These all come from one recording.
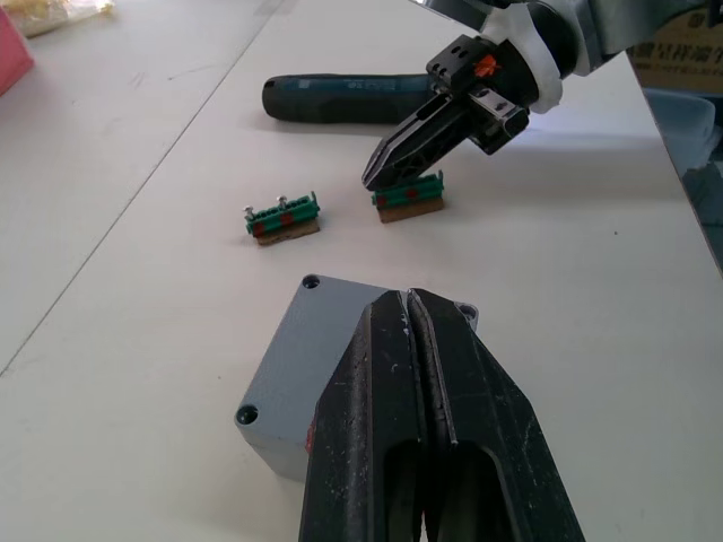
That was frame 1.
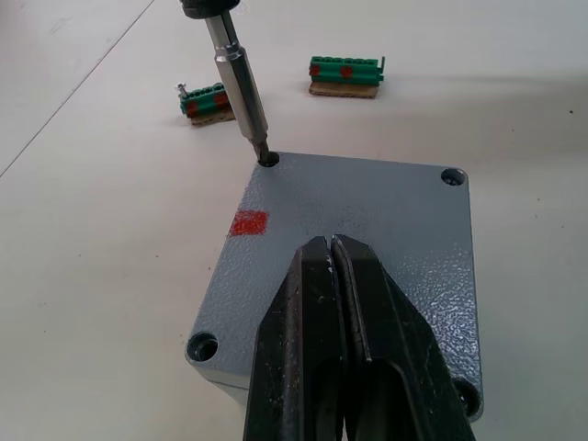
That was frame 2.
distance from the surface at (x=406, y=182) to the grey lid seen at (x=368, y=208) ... 16 mm
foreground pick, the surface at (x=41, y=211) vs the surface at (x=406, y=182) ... the surface at (x=406, y=182)
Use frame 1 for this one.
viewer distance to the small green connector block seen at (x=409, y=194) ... 294 mm
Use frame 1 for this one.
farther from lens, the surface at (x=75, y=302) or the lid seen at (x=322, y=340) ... the surface at (x=75, y=302)
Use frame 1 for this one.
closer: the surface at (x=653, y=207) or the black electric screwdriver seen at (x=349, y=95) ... the surface at (x=653, y=207)
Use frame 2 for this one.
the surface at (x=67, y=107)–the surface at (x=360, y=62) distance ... 213 mm
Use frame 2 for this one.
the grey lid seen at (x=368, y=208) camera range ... 111 mm
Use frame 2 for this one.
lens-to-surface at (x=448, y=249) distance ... 101 mm
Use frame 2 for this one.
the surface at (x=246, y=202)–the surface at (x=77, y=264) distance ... 118 mm
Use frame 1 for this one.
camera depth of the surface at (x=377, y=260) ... 275 mm
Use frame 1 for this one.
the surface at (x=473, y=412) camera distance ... 61 mm
